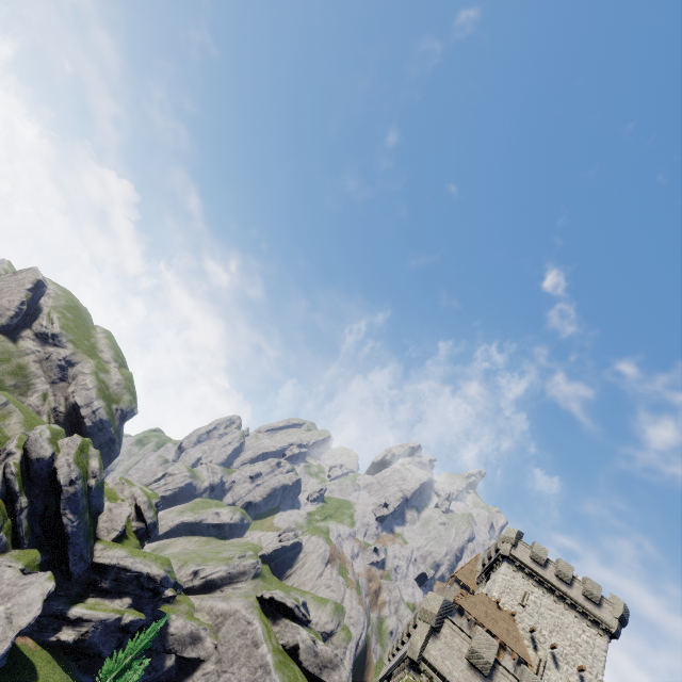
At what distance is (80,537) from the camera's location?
4228 cm

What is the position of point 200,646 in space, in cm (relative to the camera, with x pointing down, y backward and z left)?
(4549, -5081, 2088)

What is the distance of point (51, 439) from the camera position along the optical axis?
43.7m

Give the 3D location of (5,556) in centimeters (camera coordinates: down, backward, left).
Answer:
(2381, -3762, 3698)

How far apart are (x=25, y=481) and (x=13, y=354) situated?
31141mm

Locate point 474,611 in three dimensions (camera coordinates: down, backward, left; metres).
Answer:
(24.77, -31.27, -12.26)

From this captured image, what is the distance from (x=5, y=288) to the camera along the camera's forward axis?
213 feet

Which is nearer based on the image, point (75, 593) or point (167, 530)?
point (75, 593)

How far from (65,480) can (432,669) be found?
44757mm

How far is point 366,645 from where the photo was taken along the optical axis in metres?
74.8

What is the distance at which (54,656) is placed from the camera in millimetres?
39500

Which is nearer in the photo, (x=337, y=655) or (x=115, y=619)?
(x=115, y=619)

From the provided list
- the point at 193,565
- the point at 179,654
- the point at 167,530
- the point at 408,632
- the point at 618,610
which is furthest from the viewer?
the point at 167,530

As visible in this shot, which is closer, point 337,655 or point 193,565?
point 337,655

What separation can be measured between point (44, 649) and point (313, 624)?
145ft

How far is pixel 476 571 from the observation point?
4722 cm

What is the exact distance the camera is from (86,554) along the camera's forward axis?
43.2m

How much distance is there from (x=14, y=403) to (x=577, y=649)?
76.7 m

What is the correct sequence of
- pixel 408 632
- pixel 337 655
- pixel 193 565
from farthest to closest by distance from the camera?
pixel 193 565
pixel 337 655
pixel 408 632

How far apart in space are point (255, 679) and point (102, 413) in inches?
1955

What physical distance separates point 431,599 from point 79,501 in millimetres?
43477

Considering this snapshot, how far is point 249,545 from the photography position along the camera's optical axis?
7981 centimetres

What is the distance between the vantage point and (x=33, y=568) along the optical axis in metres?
38.8
